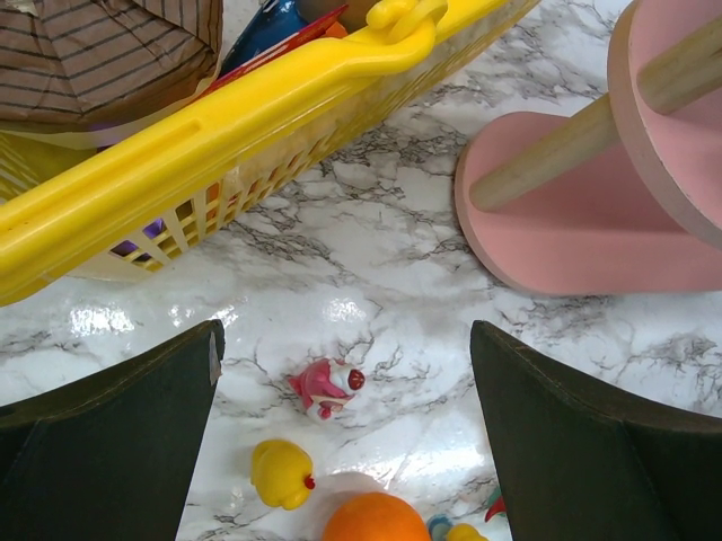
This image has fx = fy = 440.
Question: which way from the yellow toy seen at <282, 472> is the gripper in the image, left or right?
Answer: right

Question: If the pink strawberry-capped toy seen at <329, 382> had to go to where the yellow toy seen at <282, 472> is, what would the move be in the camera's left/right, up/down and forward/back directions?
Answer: 2.9 centimeters left / 5.3 centimeters down / 1.6 centimeters back

